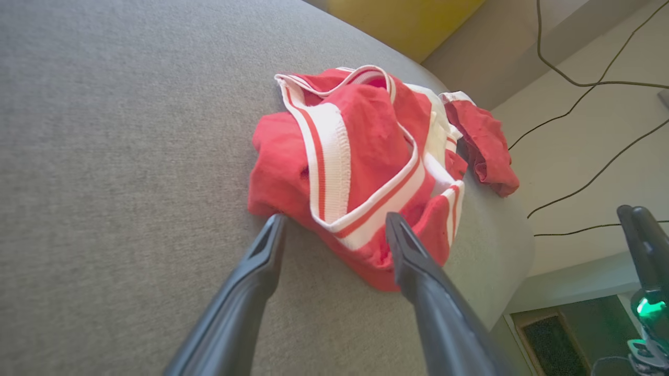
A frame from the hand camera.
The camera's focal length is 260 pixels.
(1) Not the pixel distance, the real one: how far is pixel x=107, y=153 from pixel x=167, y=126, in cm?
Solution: Approximately 3.1 centimetres.
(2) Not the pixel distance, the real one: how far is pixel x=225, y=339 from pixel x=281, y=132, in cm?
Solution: Approximately 9.4 centimetres.
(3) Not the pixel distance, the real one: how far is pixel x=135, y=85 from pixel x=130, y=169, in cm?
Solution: Approximately 5.0 centimetres.
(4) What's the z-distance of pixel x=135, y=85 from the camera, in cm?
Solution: Approximately 12.9 centimetres.
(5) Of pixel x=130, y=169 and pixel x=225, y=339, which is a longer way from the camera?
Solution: Pixel x=130, y=169.
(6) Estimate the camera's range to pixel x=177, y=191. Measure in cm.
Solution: Approximately 12.1 centimetres.
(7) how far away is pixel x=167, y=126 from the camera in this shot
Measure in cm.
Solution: Approximately 13.0 centimetres.
